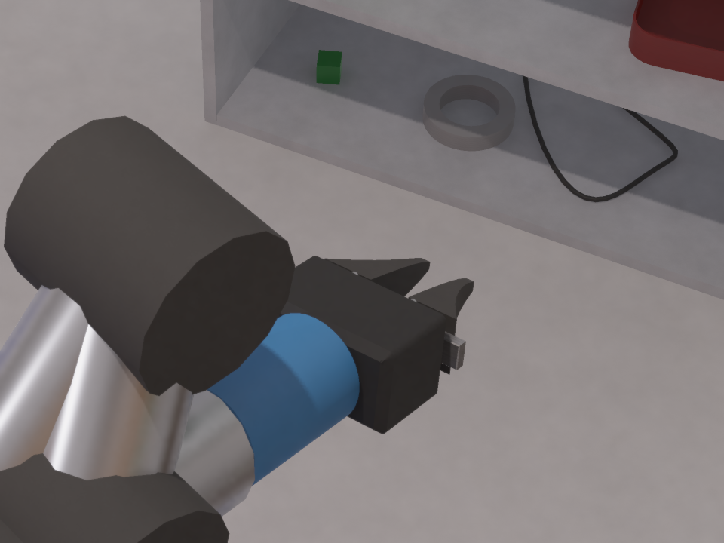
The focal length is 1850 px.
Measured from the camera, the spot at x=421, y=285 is 2.2 meters away.
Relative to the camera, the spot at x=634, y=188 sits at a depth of 2.3 meters.
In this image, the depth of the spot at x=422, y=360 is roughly 0.8 meters.
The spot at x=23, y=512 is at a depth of 0.7 meters.
